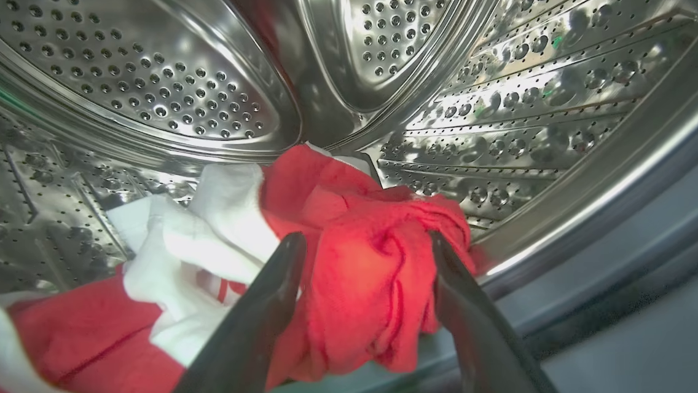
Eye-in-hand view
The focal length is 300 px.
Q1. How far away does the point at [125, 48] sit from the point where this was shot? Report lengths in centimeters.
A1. Maybe 27.8 centimeters.

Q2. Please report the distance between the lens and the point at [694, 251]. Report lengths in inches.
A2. It's 2.8 inches away.

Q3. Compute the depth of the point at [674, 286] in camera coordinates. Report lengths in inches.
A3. I'd say 2.8 inches.

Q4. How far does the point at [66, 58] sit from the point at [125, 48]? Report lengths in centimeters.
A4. The distance is about 5.3 centimeters.

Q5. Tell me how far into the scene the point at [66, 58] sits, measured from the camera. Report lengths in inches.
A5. About 10.8 inches.

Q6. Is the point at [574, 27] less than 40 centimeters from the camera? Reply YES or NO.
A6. YES

